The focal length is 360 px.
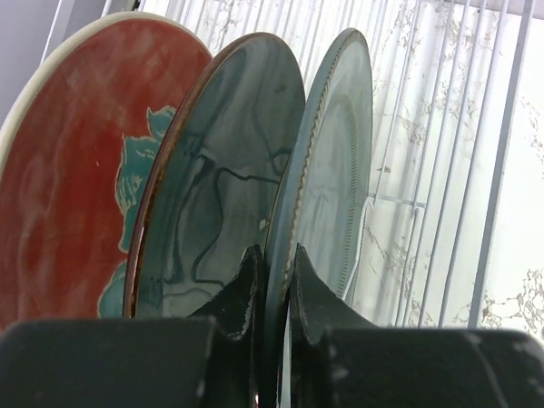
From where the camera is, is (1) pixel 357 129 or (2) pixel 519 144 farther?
(2) pixel 519 144

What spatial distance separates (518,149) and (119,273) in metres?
0.333

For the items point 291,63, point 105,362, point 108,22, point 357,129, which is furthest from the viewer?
point 357,129

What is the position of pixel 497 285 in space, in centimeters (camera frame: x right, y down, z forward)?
(19.0, 6.9, 29.1)

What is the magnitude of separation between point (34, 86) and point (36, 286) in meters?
0.082

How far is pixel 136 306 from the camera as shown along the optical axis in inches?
4.46

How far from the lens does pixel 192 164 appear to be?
13.4 cm

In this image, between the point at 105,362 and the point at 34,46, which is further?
the point at 34,46

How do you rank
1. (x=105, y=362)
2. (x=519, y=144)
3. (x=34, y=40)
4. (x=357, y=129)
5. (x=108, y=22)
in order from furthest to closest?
(x=34, y=40), (x=519, y=144), (x=357, y=129), (x=108, y=22), (x=105, y=362)

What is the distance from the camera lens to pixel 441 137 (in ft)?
1.030

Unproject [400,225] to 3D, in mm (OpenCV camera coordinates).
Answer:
(113, 19, 310)

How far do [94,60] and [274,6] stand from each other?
0.259 meters

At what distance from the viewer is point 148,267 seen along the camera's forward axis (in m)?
0.118

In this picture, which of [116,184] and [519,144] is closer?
[116,184]

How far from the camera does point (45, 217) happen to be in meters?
0.152

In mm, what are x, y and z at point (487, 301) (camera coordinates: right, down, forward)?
(182, 82, 291)

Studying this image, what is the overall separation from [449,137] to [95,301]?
304 millimetres

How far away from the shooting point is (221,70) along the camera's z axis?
13.7cm

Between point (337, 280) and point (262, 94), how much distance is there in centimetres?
13.1

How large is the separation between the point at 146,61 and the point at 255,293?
0.495ft

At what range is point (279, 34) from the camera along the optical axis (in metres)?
0.355

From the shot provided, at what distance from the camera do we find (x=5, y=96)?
329mm

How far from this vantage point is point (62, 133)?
0.492 ft
